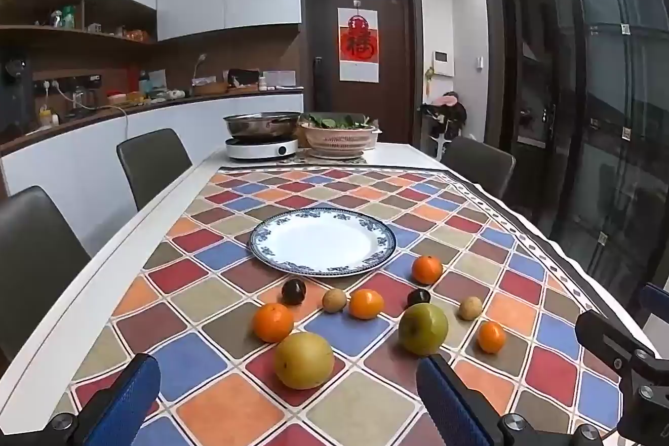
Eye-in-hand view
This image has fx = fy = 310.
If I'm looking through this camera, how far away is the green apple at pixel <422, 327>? 25.3 cm
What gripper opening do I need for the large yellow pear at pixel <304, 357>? 4.7 cm
